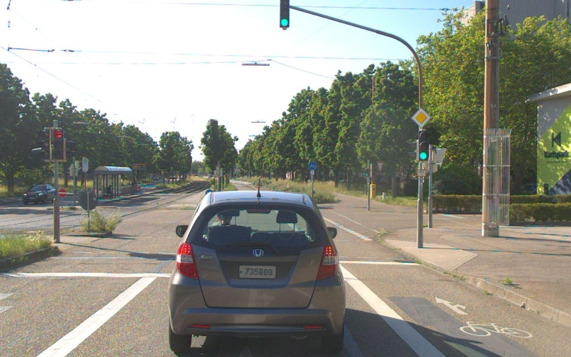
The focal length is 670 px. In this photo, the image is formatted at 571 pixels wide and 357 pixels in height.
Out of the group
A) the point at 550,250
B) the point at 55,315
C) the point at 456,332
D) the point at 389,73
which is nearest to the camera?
the point at 456,332

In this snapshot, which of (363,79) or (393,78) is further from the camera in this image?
(363,79)

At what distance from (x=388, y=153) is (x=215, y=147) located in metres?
14.3

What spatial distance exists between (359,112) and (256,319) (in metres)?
60.8

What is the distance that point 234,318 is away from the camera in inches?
229

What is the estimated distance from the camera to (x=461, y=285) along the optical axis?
38.1 feet

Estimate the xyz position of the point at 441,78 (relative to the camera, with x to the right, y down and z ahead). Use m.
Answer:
(13.45, -8.20, 58.34)

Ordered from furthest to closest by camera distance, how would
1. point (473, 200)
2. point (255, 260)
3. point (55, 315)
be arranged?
point (473, 200) → point (55, 315) → point (255, 260)

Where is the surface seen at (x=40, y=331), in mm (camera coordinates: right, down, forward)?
(-2662, 1581, 7245)

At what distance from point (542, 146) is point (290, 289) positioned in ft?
167

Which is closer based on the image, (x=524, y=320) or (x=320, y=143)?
(x=524, y=320)

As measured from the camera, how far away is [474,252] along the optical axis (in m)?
17.0

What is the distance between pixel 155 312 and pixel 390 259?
8.51m

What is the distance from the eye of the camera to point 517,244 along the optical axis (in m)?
18.9

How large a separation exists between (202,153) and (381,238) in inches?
1829

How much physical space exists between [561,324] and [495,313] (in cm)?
88

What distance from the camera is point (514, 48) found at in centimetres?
5434

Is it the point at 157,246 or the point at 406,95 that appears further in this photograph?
the point at 406,95

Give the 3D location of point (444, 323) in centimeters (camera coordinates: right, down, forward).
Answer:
(192, 167, 809)

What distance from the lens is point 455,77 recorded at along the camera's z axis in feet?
185

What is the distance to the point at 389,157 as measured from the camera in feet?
181

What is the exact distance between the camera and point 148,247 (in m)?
17.8

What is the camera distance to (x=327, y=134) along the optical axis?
75.9 metres
